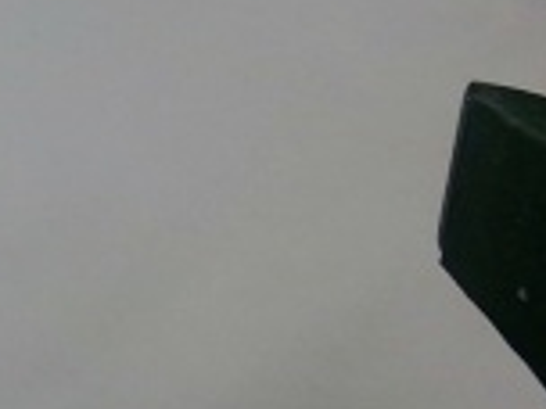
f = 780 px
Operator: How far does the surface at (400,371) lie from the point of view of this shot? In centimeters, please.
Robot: about 22.5 centimeters
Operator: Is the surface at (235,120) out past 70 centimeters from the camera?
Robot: no
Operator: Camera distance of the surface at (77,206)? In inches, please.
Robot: about 10.2 inches
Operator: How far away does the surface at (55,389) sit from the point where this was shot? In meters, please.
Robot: about 0.209 meters
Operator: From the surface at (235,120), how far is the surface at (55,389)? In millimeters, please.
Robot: about 131 millimeters
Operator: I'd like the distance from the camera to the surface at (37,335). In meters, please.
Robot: about 0.220 meters
